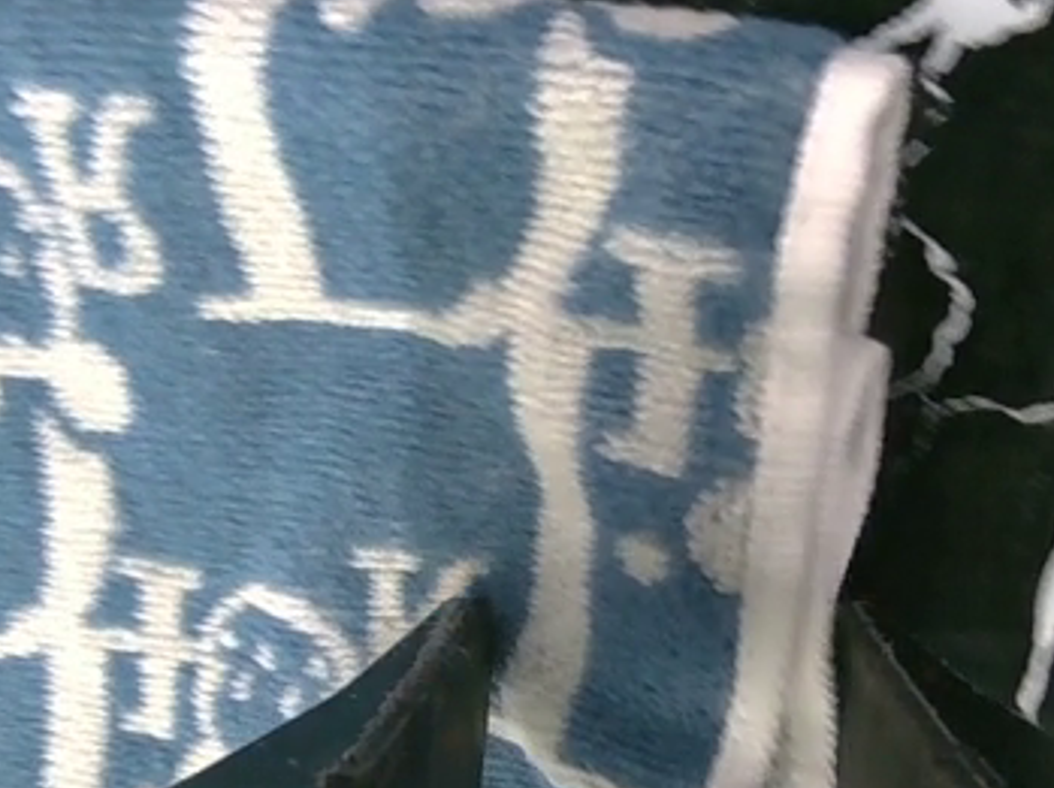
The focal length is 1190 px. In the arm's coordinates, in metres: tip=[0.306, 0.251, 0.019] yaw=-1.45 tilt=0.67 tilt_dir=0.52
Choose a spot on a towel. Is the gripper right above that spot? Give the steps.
Towel: at (164, 330)
Spot straight below the gripper: (656, 632)
Error right in the picture ≈ -0.058 m
Error up in the picture ≈ 0.038 m
Picture right, in the arm's axes = (cos(yaw), sin(yaw)) = (cos(-1.45), sin(-1.45)) = (0.121, -0.993)
Picture up, in the arm's axes = (-sin(yaw), cos(yaw)) = (0.993, 0.121)
Move = error right × picture right + error up × picture up = -0.058 × (0.121, -0.993) + 0.038 × (0.993, 0.121) = (0.031, 0.062) m
Goal = tip + move = (0.306, 0.251) + (0.031, 0.062) = (0.337, 0.313) m
Distance to move = √(0.031² + 0.062²) = 0.069 m
Lined up (within 0.02 m)? 0.069 ≥ 0.02, so no
